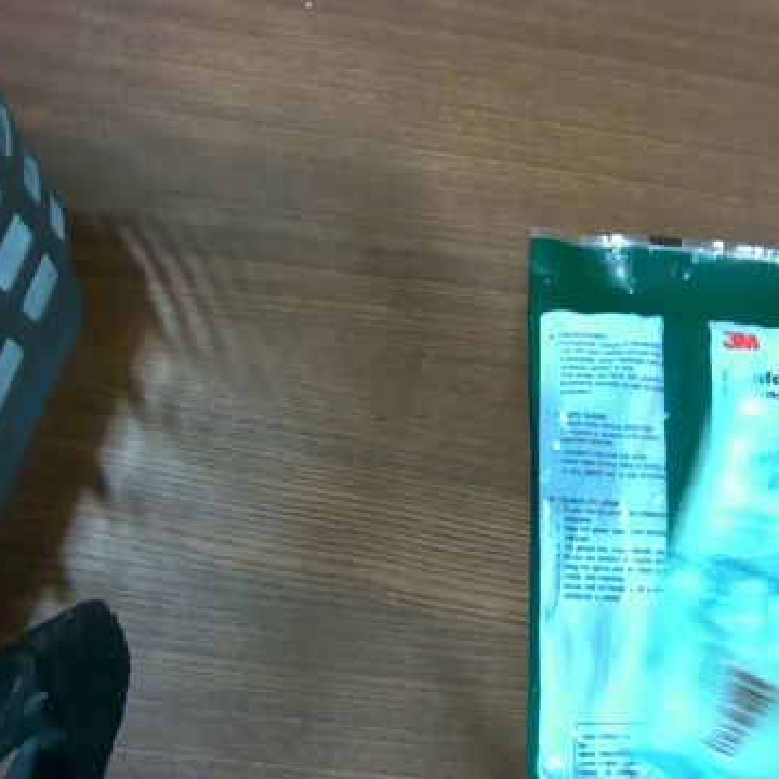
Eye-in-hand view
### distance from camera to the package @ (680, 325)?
Its depth is about 29.5 cm.

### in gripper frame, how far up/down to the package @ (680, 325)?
It's 3.3 cm down in the gripper's frame.

